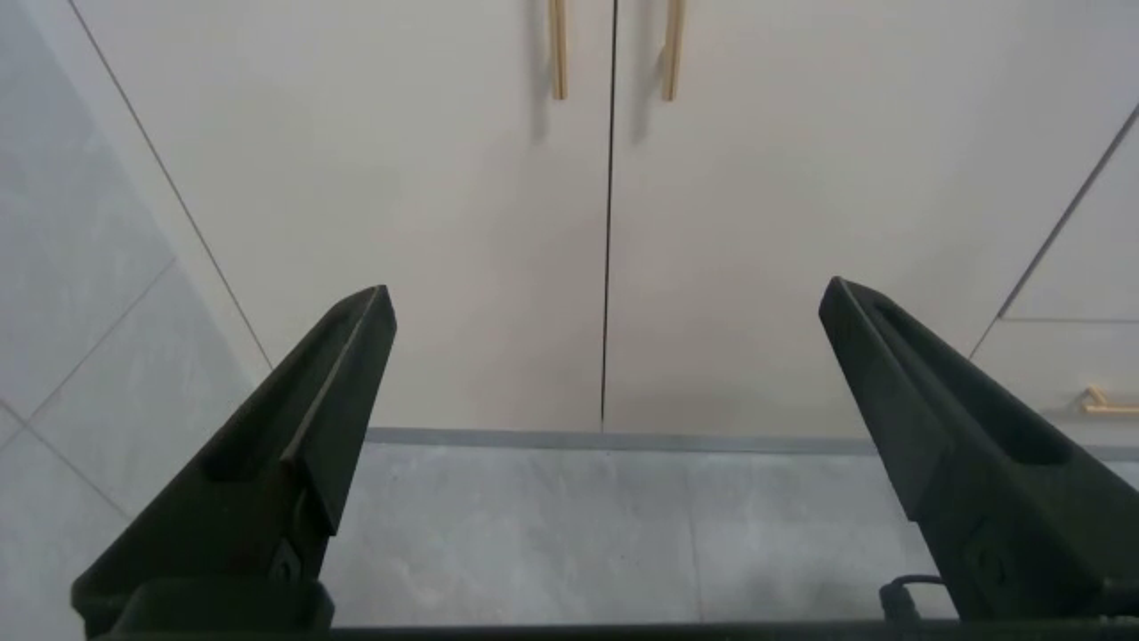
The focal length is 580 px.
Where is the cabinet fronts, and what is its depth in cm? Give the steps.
Position in the image: (801, 180)
Edge pixels: (614, 219), (1058, 219)
Span in the image = 1058 - 614 = 444 px
Actual span ≈ 37.7 cm
Distance = focal length × actual span / span in the image = 580 × 37.7 / 444 = 49.2 cm
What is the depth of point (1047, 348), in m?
0.598
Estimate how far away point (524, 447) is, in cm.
84.7
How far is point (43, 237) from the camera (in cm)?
44.0
